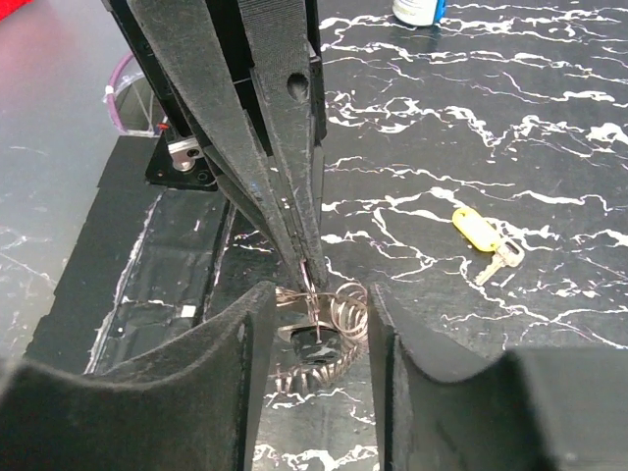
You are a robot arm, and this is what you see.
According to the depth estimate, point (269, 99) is 0.151 m from the camera.
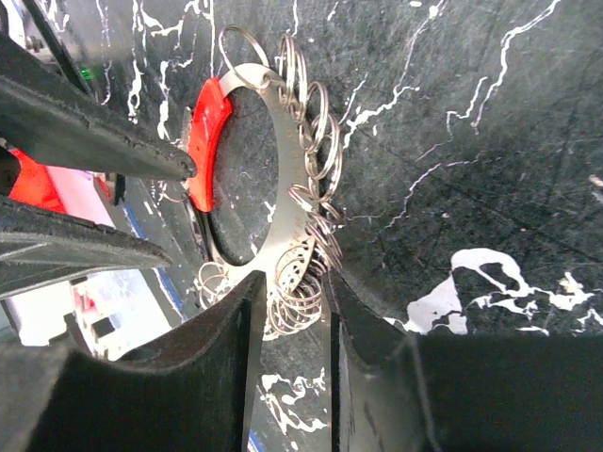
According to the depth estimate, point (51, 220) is 0.121 m from the camera.
